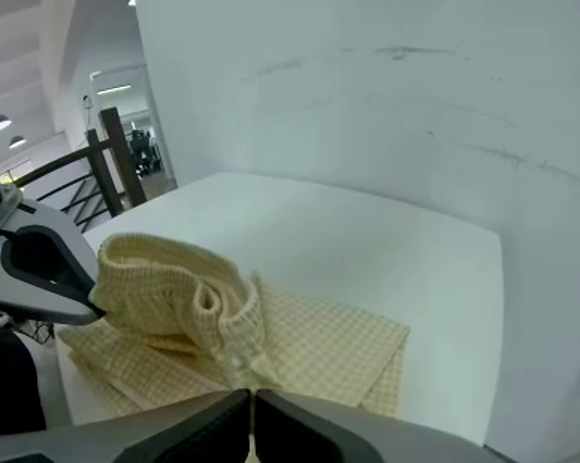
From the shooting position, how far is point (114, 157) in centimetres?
170.8

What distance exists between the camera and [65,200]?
220.5 centimetres

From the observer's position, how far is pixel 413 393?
14.0 centimetres

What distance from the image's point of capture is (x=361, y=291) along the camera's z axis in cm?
24.7

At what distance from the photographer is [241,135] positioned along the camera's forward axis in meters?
0.676

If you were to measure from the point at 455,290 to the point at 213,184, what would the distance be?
636 mm

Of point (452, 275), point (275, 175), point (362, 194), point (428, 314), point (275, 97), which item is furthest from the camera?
point (275, 175)

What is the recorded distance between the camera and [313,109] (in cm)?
51.1

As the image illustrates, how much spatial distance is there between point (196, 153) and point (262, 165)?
1.196 feet

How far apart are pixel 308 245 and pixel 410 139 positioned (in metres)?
0.292

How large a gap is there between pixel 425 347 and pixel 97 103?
542.8 cm

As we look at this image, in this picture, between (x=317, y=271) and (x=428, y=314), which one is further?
(x=317, y=271)

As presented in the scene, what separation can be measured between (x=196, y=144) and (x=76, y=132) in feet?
13.867

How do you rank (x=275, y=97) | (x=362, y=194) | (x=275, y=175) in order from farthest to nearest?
(x=275, y=175)
(x=275, y=97)
(x=362, y=194)

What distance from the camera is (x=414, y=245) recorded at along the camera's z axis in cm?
32.0

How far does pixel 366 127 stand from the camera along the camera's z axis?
1.489 ft

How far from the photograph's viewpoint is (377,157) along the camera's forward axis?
1.525 feet

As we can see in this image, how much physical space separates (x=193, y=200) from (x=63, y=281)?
0.455m

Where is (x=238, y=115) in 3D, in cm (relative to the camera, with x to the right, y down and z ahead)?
(-14.6, -35.3, 65.2)

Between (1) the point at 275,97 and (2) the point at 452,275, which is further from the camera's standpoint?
(1) the point at 275,97

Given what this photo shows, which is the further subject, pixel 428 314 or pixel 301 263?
pixel 301 263

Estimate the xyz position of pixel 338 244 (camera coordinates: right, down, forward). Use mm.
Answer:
(72, 18, 335)

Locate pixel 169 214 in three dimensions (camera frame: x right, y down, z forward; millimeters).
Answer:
(-285, -49, 499)
